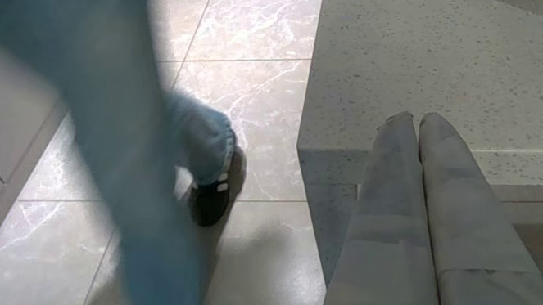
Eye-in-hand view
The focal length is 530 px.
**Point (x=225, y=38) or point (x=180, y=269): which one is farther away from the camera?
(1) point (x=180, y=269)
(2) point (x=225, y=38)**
(2)

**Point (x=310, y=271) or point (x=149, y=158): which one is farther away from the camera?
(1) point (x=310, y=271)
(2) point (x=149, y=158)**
(1)

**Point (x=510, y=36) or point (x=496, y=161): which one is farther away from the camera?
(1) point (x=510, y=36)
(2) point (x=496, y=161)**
(1)

